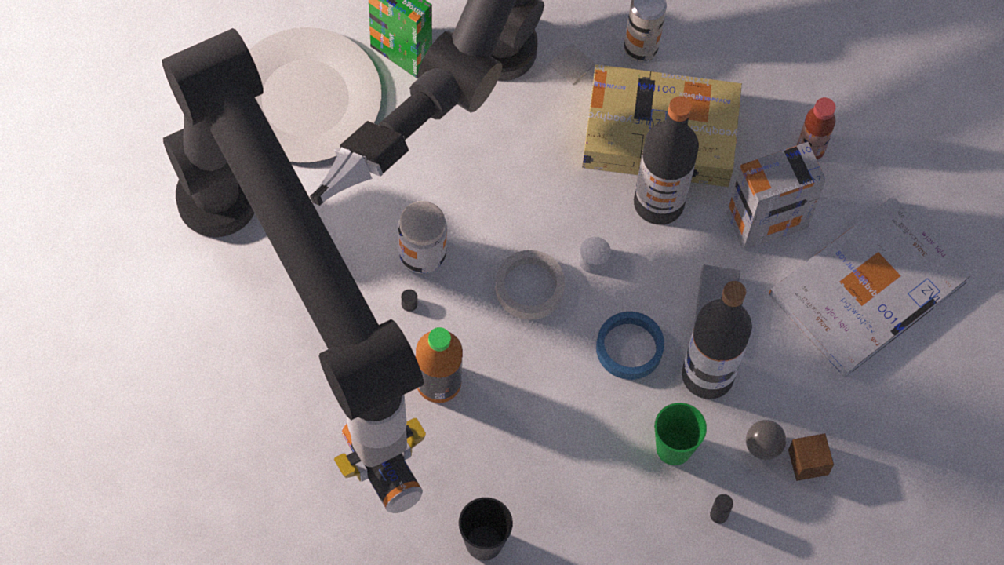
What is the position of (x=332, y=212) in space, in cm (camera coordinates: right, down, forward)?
(-24.9, -10.3, 330.7)

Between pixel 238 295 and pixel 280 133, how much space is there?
26.5cm

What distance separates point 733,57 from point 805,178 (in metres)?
0.34

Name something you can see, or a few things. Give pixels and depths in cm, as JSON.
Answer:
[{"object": "box", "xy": [646, 105], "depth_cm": 332.8}, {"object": "bottle", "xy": [718, 344], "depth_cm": 303.2}]

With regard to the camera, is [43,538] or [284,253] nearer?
[284,253]

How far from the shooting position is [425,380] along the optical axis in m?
3.13

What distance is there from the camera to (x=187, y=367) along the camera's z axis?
3.20 meters

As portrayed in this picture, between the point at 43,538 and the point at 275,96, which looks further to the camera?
the point at 275,96

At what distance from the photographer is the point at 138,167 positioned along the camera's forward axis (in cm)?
332.6

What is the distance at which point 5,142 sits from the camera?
3.34 metres

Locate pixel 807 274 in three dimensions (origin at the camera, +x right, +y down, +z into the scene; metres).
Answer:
(0.442, -0.012, 3.268)

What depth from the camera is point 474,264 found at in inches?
129.17

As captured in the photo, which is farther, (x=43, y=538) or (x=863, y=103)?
(x=863, y=103)

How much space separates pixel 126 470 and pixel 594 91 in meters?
0.88

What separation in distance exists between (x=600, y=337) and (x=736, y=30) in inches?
22.15

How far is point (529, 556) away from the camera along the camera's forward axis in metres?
3.11

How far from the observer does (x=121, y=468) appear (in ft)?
10.31

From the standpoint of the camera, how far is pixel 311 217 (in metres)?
2.73
